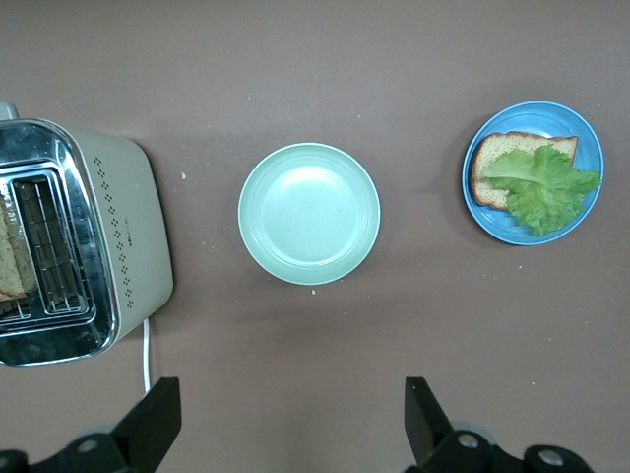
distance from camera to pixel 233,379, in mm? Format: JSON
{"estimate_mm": 596}
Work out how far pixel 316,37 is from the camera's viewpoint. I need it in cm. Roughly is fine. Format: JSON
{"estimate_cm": 52}
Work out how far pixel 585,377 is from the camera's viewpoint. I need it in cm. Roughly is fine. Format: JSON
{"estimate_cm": 60}
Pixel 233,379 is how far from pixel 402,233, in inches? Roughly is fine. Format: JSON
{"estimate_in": 14}
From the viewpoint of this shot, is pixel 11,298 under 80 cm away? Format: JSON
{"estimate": true}
